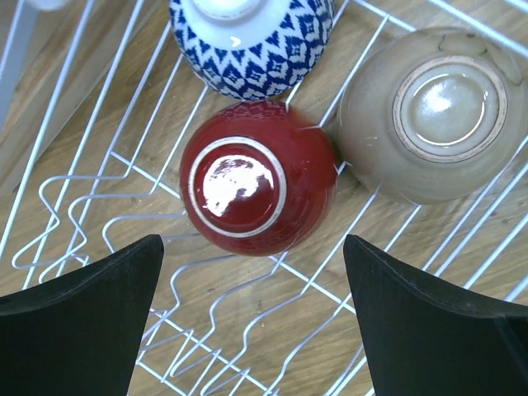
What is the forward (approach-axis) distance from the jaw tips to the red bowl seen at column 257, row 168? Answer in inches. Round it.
2 inches
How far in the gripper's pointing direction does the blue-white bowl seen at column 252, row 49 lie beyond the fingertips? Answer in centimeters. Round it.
11 centimeters
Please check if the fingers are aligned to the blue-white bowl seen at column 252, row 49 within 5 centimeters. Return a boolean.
true
